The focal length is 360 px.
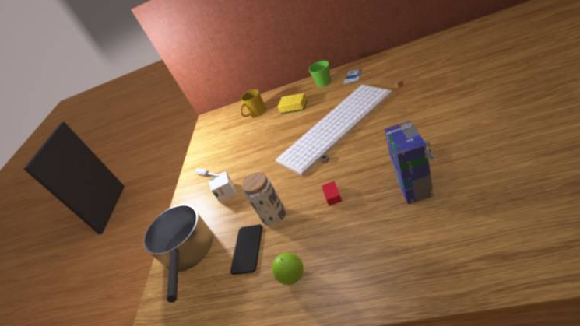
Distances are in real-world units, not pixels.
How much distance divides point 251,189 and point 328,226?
0.217 m

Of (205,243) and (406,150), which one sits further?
(205,243)

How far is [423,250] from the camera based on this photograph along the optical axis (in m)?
0.773

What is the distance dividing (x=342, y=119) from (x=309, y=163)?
0.207 m

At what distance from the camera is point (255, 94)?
1.446m

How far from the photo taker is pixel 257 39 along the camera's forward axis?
56.08 inches

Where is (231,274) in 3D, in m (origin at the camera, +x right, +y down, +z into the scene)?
(-0.150, 0.284, 0.896)

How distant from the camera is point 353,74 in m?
1.407

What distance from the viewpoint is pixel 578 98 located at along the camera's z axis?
0.936m

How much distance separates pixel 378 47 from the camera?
145.8cm

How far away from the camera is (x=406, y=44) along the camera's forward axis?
1.428m

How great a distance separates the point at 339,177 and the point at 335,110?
315 mm

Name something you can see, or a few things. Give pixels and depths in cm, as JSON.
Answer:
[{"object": "sponge", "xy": [292, 103], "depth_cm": 133.6}, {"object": "pot", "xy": [174, 234], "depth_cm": 107.6}, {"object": "keyboard", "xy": [332, 128], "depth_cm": 117.2}, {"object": "cup", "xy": [321, 75], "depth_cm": 137.8}]

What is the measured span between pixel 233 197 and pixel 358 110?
1.639 feet

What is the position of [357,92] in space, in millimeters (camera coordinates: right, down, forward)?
(236, -248, 1275)

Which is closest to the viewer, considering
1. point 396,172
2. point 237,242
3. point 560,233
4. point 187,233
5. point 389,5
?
point 560,233

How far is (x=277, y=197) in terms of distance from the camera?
94.6 cm

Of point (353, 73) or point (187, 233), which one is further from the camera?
point (353, 73)
